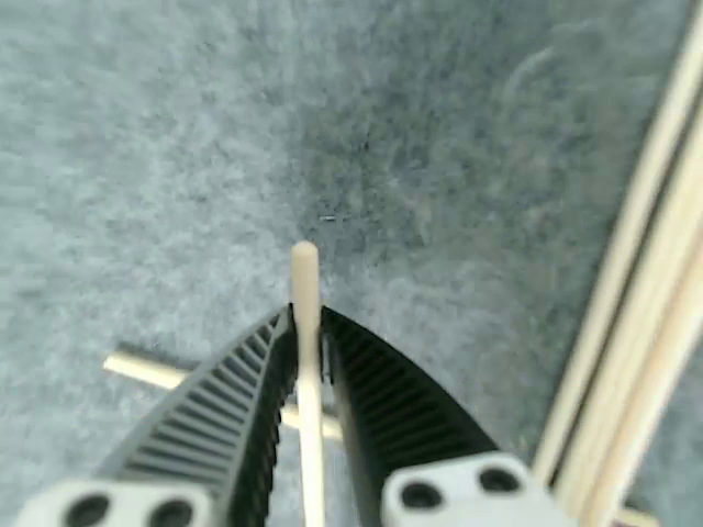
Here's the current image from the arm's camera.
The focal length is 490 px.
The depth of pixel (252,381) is 4in.
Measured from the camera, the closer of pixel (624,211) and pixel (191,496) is pixel (191,496).
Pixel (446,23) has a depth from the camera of 5in.
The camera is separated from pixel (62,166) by 5in.
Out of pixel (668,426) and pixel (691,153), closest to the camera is pixel (691,153).
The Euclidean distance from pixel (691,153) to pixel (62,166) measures 6in.
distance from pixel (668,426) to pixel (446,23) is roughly 5in
